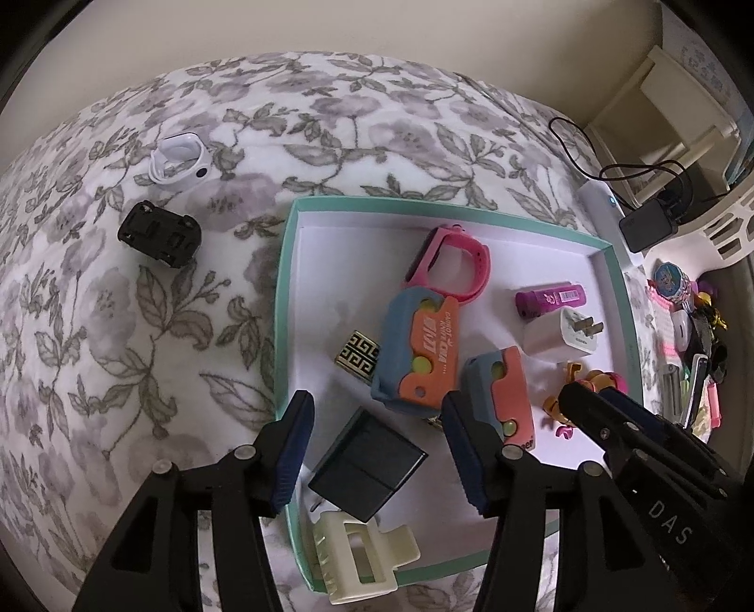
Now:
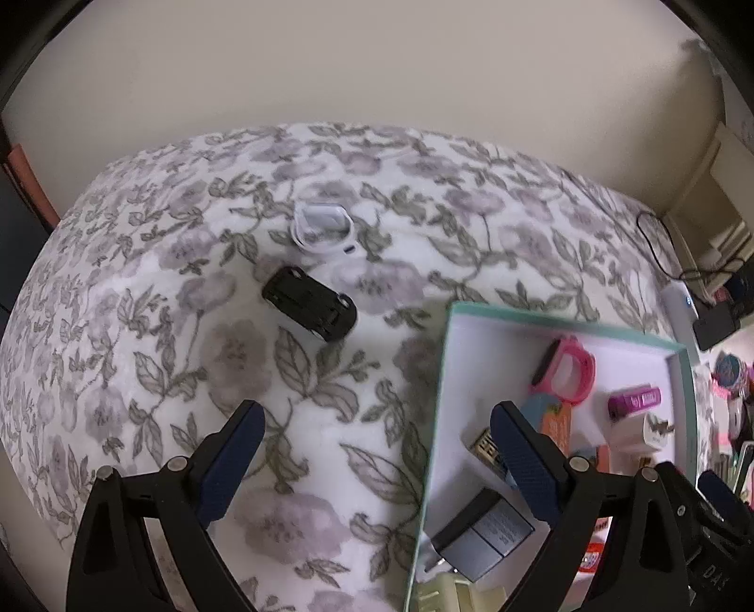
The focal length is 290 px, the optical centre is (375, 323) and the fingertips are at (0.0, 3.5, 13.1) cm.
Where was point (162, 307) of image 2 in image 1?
[50, 280]
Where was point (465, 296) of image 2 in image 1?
[322, 195]
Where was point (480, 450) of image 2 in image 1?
[342, 360]
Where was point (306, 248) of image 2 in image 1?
[161, 182]
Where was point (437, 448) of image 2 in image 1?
[296, 366]
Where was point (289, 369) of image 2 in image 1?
[149, 305]
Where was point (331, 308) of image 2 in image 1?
[176, 232]
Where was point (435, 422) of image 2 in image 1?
[287, 333]
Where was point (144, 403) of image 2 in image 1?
[47, 379]
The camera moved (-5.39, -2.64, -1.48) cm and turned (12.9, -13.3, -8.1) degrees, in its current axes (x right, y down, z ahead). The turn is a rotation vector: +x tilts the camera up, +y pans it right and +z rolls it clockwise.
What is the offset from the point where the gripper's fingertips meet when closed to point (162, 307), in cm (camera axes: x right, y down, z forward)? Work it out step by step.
In image 1: (50, 280)
Lens distortion: too large to triangulate
Depth ≈ 22.5 cm
Right of the camera ≈ -20.7 cm
Down from the camera ≈ -1.5 cm
From the fingertips = (right, down, depth) - fingertips = (-20.7, -1.5, 22.5) - (0.0, 3.5, 13.1) = (-20.7, -5.0, 9.4) cm
Is that point where the fingertips would close? no
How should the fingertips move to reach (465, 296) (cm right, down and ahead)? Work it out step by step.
In image 1: (322, 195)
Lens distortion: too large to triangulate
Depth ≈ 23.1 cm
Right of the camera ≈ 7.4 cm
Down from the camera ≈ -2.2 cm
From the fingertips = (right, down, depth) - fingertips = (7.4, -2.2, 23.1) - (0.0, 3.5, 13.1) = (7.4, -5.7, 10.0) cm
Is that point where the fingertips would close? no
